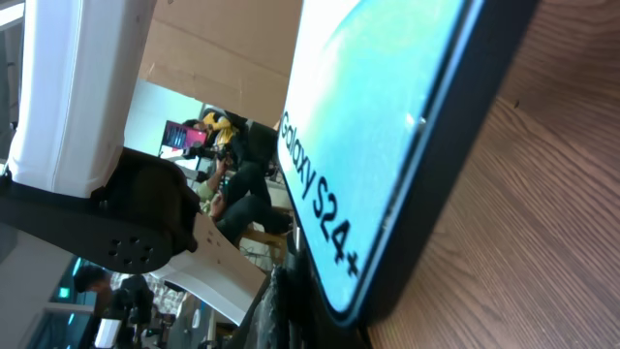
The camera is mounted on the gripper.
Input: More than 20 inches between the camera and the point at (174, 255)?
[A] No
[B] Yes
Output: A
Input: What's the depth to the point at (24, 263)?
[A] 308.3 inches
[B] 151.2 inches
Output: B
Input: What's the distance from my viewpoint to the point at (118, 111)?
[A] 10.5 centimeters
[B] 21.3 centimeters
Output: B
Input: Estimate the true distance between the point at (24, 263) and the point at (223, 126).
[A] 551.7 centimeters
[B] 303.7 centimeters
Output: B
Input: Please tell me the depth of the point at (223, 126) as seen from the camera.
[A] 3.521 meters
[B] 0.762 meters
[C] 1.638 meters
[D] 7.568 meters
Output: A
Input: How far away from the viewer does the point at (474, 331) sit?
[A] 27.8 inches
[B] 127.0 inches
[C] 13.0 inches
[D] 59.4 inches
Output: C
